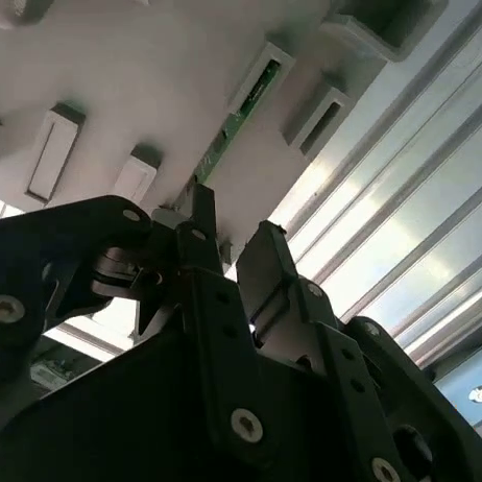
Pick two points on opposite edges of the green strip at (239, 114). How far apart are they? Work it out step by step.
True size ~ 7.5 cm
Opposite edges: (196, 178), (276, 61)
Size in the image = sqrt((276 - 196)**2 + (178 - 61)**2) = 142 px
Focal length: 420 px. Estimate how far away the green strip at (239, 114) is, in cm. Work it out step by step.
Depth = focal length * true size / size in the image = 420 * 7.5 / 142 = 22.2 cm
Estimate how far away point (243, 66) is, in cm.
20.7
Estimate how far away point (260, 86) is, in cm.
19.4
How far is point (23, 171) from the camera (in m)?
0.240
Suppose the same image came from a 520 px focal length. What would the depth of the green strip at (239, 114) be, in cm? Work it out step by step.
Depth = focal length * true size / size in the image = 520 * 7.5 / 142 = 27.5 cm
